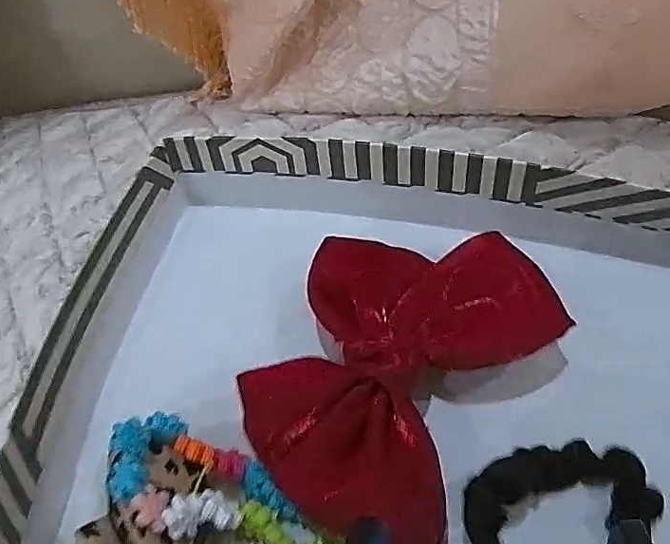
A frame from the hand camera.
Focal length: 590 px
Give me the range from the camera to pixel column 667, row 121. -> 26.1 cm
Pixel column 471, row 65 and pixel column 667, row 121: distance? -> 10.8 cm
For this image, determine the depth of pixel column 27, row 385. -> 16.8 cm
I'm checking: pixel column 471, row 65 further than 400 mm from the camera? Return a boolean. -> false
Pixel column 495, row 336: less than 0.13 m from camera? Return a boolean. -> false
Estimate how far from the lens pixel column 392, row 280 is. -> 18.4 cm
